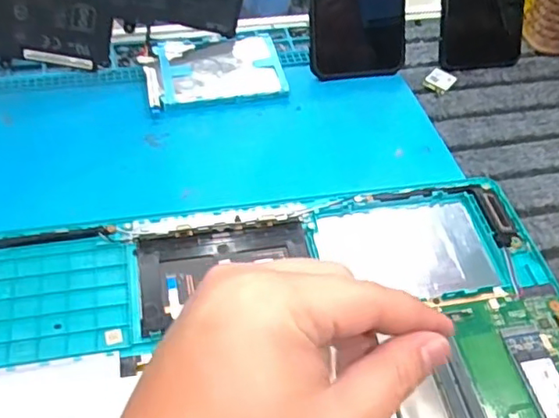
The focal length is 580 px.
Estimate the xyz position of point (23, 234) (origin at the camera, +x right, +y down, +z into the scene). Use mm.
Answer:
(-161, 16, 362)

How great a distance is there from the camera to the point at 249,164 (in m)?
0.417

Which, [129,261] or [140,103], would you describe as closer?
[129,261]

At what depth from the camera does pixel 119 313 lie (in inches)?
13.11

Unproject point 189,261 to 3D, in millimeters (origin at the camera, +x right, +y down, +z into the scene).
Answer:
(-55, 32, 355)

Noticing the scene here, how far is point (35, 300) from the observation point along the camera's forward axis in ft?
1.096

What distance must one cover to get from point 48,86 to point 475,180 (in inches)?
13.27

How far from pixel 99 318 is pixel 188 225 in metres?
0.079

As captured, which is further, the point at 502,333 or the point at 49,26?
the point at 49,26

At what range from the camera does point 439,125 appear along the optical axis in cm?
46.0

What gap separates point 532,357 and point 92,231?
0.271 metres

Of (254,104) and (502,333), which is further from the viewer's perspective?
(254,104)

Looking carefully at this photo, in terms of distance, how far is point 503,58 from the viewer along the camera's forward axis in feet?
1.691

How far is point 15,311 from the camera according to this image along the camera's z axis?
12.91 inches

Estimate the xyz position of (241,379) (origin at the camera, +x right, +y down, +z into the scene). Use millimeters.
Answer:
(-12, 55, 187)

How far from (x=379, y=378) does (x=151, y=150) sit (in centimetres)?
26.9

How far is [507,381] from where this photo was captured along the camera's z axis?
1.021ft

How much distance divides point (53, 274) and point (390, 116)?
0.277m

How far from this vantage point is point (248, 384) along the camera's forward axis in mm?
187

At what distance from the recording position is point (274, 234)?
372mm

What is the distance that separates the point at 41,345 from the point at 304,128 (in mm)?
240

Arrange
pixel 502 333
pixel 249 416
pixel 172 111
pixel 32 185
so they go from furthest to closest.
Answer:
pixel 172 111 > pixel 32 185 > pixel 502 333 > pixel 249 416

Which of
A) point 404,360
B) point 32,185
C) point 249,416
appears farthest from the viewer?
point 32,185
